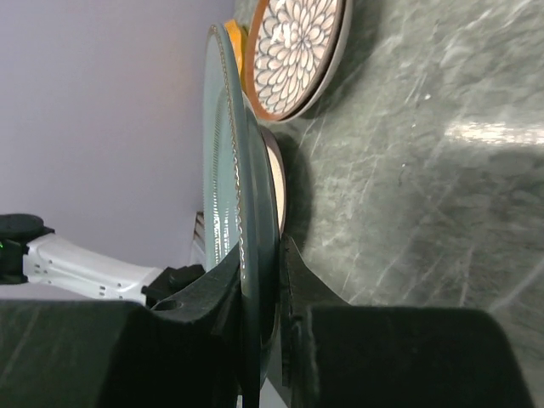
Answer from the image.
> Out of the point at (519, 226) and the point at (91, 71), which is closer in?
the point at (519, 226)
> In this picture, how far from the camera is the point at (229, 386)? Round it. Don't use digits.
eight centimetres
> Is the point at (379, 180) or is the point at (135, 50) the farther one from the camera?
the point at (135, 50)
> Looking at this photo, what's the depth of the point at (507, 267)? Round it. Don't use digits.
twenty-two centimetres
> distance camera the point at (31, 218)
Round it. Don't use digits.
fifty-one centimetres
